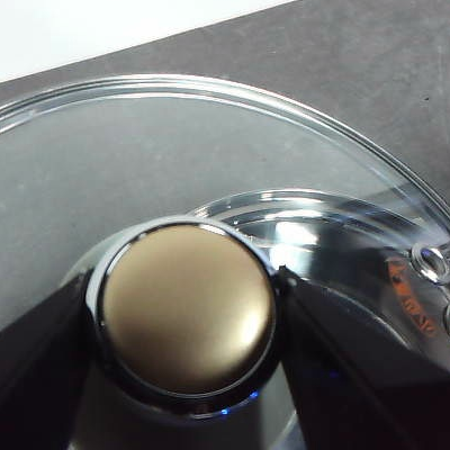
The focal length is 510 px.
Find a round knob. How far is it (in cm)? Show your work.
Location: (188, 300)
Edges: (102, 309), (275, 309)
Size in pixels = 275 - 102 = 173 px
Real size: about 3.6 cm
Depth = focal length * real size / size in pixels = 510 * 3.6 / 173 = 10.6 cm
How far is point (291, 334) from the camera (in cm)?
10.9
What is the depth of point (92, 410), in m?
0.113
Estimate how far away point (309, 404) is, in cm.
10.1
